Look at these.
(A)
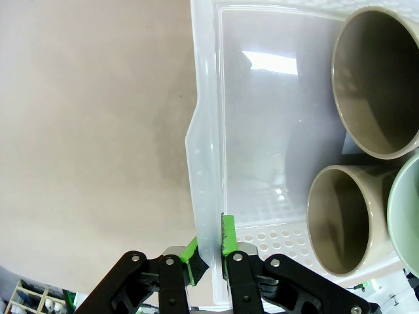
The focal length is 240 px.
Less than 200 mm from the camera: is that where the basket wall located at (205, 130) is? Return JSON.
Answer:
{"value": true}
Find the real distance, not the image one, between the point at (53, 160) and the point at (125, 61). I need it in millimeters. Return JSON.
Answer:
{"value_mm": 113}
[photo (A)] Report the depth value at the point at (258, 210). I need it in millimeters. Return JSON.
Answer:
{"value_mm": 226}
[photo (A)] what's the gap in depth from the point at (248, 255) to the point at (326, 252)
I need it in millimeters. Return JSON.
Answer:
{"value_mm": 74}
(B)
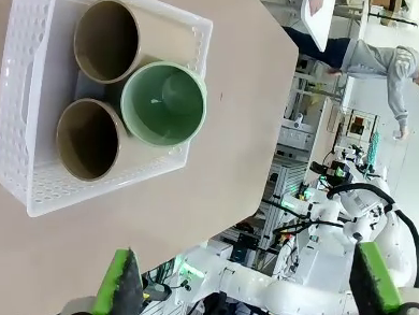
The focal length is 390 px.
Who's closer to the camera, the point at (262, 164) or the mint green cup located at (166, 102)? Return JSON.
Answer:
{"value": "mint green cup located at (166, 102)"}
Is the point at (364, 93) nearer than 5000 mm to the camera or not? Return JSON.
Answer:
{"value": true}
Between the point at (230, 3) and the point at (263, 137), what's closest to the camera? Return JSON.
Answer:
{"value": "point at (230, 3)"}
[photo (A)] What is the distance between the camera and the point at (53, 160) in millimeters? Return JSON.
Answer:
{"value_mm": 182}
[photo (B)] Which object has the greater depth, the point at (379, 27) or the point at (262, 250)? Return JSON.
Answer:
{"value": "point at (379, 27)"}
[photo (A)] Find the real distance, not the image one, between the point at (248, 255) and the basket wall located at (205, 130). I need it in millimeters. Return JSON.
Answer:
{"value_mm": 62}
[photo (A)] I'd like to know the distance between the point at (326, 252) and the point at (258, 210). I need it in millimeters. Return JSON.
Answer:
{"value_mm": 78}
